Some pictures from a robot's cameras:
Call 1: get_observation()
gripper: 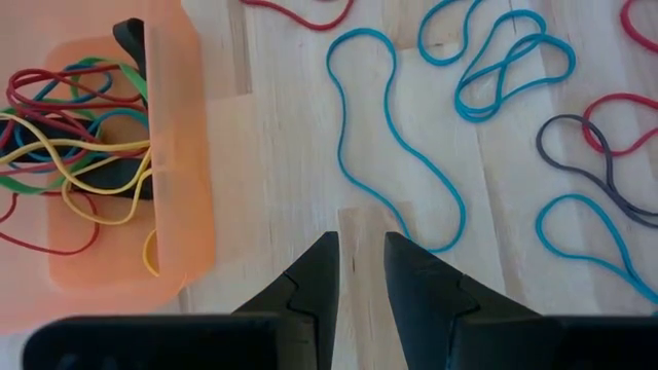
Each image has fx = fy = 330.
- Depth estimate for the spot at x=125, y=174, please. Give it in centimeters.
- About 18.9 cm.
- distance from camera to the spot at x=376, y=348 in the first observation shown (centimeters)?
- About 18.6 cm.
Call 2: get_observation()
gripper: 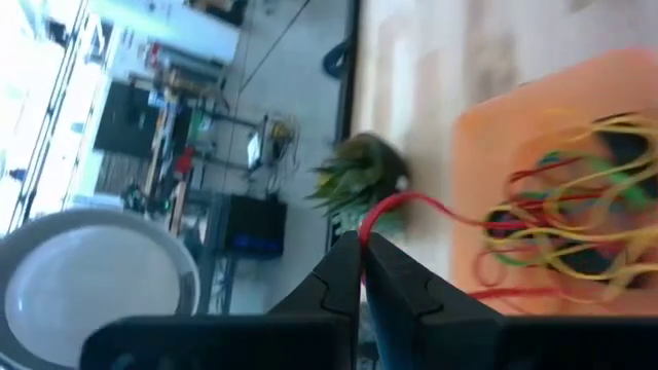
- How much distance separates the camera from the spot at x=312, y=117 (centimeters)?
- About 272.0 cm.
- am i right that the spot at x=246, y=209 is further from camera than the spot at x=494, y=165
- Yes.
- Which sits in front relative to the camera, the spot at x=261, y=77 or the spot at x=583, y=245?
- The spot at x=583, y=245.
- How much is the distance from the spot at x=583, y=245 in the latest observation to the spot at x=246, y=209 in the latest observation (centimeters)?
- About 259.7 cm.
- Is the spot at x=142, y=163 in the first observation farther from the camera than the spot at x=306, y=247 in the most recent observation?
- No.
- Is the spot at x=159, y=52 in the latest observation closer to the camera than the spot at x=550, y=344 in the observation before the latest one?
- No.
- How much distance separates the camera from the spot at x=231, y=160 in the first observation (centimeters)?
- About 20.6 cm.
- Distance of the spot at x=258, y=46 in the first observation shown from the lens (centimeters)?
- About 21.3 cm.
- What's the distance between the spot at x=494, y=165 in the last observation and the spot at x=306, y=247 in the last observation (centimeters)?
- About 219.8 cm.
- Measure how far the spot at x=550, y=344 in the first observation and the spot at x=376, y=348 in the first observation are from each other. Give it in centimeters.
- About 16.6 cm.
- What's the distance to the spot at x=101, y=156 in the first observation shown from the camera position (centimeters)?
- About 19.0 cm.
